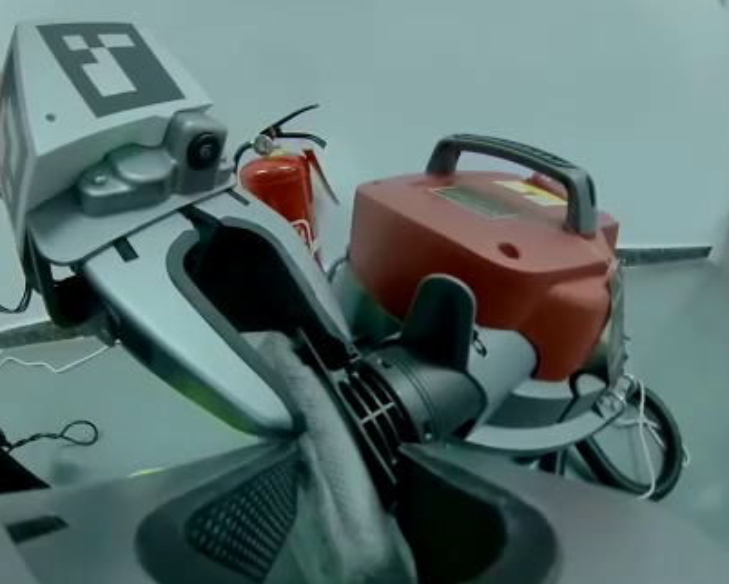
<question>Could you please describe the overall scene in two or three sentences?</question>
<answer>A grey gripper is seen close up in front of a red machine with a dark carrying handle and a black, slatted part at its front. A red fire extinguisher is near a plain, pale wall behind them. Some cords and a black looped hose or cable are also visible around the floor.</answer>
<question>How far away from the viewer does the vacuum cleaner at (490, 258) sit, in inches? No need to be exact.</question>
<answer>Looks like 5in.</answer>
<question>What is the true 3D distance from pixel (329, 238) to the vacuum cleaner at (490, 258), in inches? No need to be exact.</question>
<answer>Close to 22in.</answer>
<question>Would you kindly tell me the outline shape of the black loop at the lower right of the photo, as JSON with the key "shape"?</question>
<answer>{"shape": "rounded"}</answer>
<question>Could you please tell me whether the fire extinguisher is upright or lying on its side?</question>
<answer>The fire extinguisher is upright.</answer>
